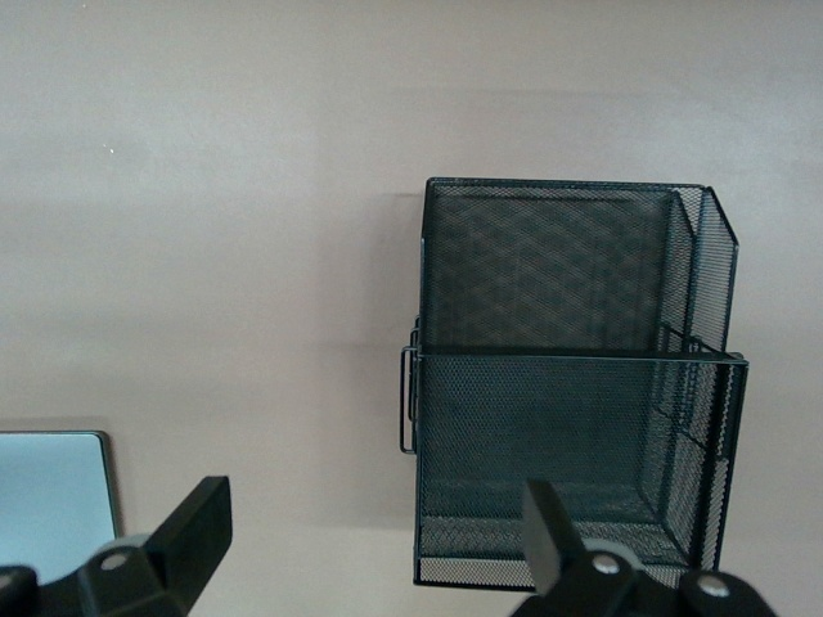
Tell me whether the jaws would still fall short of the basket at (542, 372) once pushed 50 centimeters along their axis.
No
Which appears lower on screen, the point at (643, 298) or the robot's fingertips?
The robot's fingertips
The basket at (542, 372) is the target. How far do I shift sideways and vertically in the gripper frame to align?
14.9 centimeters right / 4.7 centimeters down
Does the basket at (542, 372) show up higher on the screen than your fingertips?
Yes
